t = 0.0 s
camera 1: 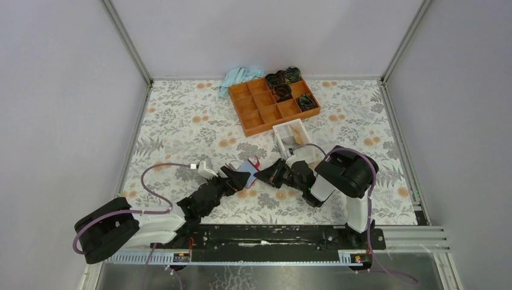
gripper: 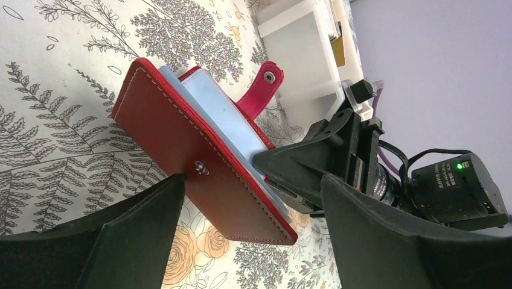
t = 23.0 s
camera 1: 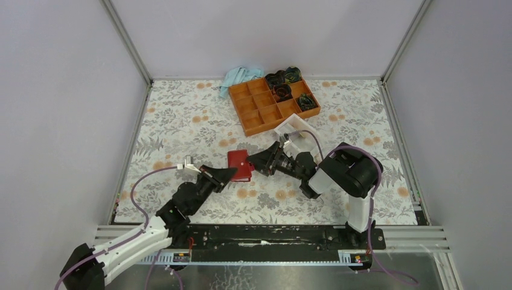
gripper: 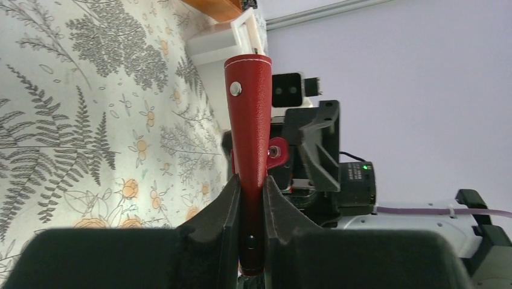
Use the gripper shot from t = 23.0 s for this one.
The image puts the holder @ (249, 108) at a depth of 120 millimetres.
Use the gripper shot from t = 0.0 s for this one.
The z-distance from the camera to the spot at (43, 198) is 127 millimetres.
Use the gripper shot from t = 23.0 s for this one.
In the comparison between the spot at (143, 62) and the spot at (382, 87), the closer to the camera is the spot at (143, 62).
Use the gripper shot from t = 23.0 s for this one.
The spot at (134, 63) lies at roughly 257 millimetres from the camera.
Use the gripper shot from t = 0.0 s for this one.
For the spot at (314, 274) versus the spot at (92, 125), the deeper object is the spot at (314, 274).
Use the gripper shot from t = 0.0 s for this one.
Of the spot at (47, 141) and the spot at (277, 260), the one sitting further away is the spot at (277, 260).
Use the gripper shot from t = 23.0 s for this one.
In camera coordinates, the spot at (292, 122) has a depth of 285 millimetres.
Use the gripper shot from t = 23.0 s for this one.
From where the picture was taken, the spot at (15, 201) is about 151 millimetres away.
